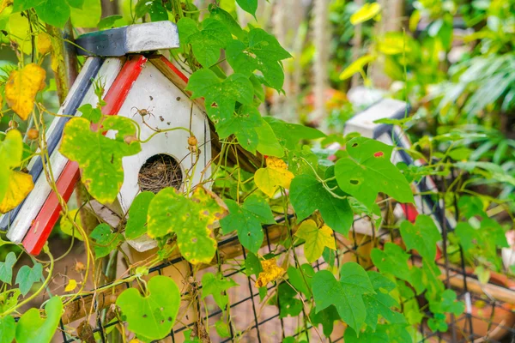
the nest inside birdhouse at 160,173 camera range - 90.7 centimeters
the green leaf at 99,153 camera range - 76.9 centimeters
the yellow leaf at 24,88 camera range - 78.0 centimeters
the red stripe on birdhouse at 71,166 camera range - 82.7 centimeters
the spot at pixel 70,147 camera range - 76.3 centimeters
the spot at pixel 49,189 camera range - 82.8 centimeters
